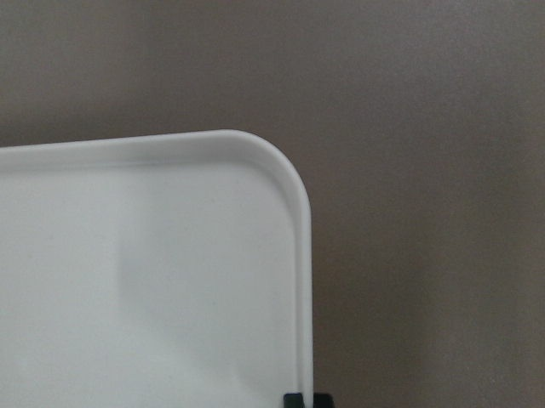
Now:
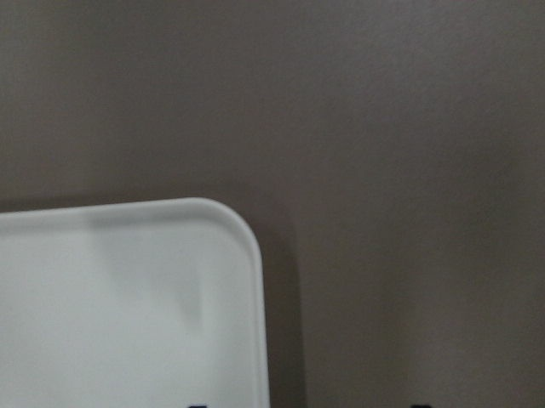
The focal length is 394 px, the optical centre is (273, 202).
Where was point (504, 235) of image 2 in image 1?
out of view
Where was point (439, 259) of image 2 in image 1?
[510, 228]
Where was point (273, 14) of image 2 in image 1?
out of view
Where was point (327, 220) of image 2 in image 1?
[406, 186]
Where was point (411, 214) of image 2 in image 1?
[486, 185]
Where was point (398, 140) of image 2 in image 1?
[479, 117]
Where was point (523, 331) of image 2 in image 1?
out of view
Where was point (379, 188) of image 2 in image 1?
[457, 159]
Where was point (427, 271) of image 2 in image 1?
[498, 238]
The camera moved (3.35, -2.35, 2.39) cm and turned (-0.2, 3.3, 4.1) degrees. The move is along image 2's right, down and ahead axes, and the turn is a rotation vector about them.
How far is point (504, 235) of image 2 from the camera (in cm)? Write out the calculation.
In image 1: out of view, so can't triangulate
Estimated depth: about 18.7 cm
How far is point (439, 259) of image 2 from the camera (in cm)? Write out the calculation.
In image 1: (510, 228)
Lens distortion: small
Corrected for the turn = (510, 228) rotated by (0.2, -3.3, -4.1) degrees = (481, 210)
Parallax in y = 210 - 259 = -49 px
Pixels from centre = 210 - 202 = 8 px
Depth = (focal length * move down - pixels from centre * move ahead) / parallax = (394 * (-2.35) - 8 * 2.39) / (-49) = (-925.9 - 19.12) / (-49) = -945.02 / (-49) = 19.3 cm
